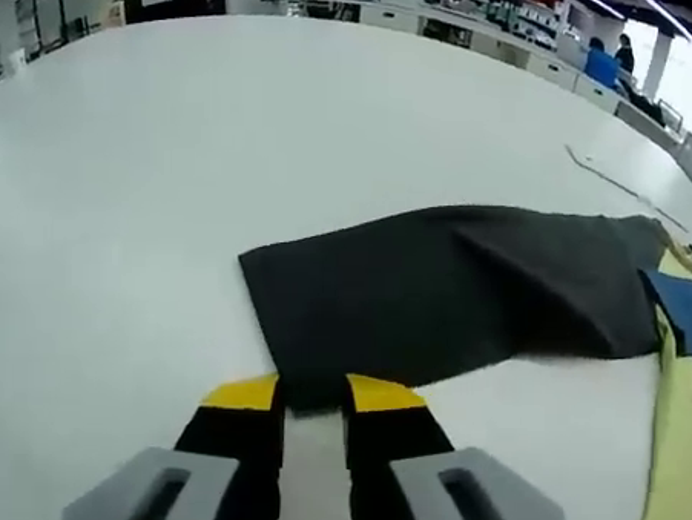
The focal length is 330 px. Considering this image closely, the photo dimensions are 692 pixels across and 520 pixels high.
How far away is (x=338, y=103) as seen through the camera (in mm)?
308

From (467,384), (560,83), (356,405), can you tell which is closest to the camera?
(356,405)

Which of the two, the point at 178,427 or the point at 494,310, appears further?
the point at 494,310

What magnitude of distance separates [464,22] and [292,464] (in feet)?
8.522

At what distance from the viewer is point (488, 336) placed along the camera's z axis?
0.480 ft

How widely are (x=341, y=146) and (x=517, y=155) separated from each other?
19.1 cm

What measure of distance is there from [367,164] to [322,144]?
0.042 meters

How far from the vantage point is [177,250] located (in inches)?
6.21

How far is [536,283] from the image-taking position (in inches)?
6.51

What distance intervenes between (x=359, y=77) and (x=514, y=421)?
16.22 inches

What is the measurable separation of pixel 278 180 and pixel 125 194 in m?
0.109

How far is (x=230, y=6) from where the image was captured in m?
1.681

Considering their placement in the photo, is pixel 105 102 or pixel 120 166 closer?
pixel 120 166

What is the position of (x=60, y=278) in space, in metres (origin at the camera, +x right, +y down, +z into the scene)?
(-0.159, 0.014, 0.130)

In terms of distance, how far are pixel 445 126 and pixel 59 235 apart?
35.3 centimetres

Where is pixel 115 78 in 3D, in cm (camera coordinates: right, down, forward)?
(-34.8, -27.8, 34.6)

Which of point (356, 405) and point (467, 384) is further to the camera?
point (467, 384)

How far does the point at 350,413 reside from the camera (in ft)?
0.292

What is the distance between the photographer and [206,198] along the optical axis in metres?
0.187

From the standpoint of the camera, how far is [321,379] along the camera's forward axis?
0.407 ft

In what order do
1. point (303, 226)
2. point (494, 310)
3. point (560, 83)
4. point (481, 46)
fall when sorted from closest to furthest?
point (494, 310) → point (303, 226) → point (560, 83) → point (481, 46)

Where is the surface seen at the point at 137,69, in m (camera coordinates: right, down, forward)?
(-0.329, -0.306, 0.373)

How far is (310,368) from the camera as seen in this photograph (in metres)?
0.126
